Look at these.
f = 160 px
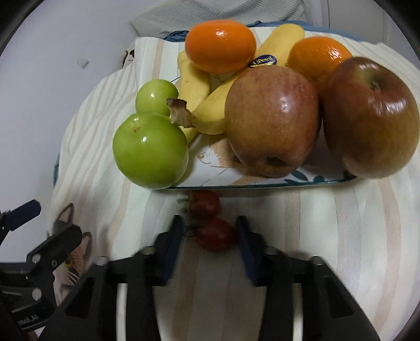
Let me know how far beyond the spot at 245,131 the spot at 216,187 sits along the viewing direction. 3 centimetres.
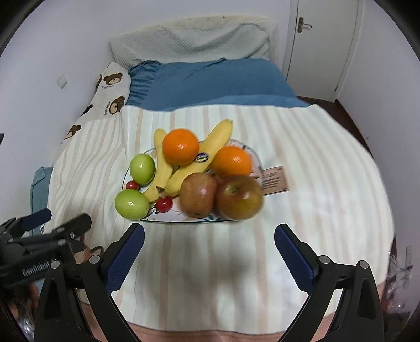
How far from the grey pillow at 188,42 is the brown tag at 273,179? 142 centimetres.
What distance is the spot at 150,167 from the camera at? 29 centimetres.
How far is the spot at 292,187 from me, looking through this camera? 24 centimetres.
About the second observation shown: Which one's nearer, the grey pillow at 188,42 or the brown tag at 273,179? The brown tag.
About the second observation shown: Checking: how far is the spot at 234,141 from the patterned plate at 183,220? 17 centimetres.
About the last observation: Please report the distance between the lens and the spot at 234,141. 29 centimetres.
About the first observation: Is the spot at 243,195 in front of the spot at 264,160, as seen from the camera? No.
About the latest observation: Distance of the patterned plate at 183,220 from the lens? 25 centimetres.
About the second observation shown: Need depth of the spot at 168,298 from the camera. 19 centimetres.
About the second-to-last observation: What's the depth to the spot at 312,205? 9 centimetres.
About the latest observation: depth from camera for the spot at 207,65 109 centimetres.
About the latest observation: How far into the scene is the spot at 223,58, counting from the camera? 112 centimetres.
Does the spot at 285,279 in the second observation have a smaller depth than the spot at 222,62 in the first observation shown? No.
